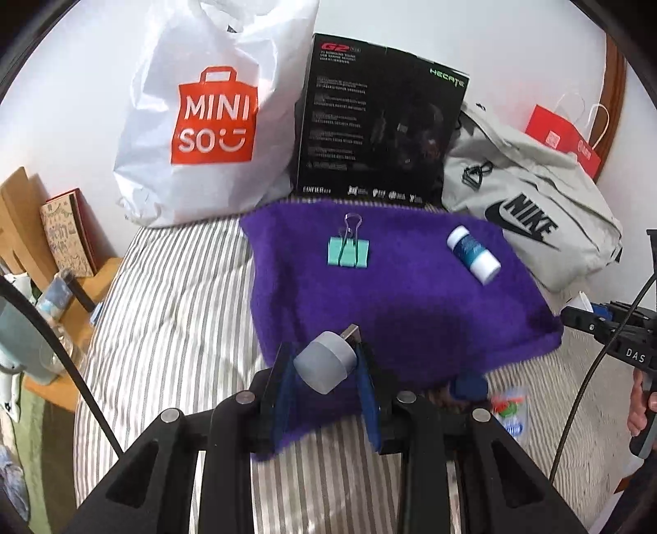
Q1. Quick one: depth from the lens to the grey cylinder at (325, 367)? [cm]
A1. 10.6 cm

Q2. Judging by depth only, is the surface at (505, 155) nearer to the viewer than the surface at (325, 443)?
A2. No

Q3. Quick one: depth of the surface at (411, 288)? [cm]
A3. 25.5 cm

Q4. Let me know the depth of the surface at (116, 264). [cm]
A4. 44.9 cm

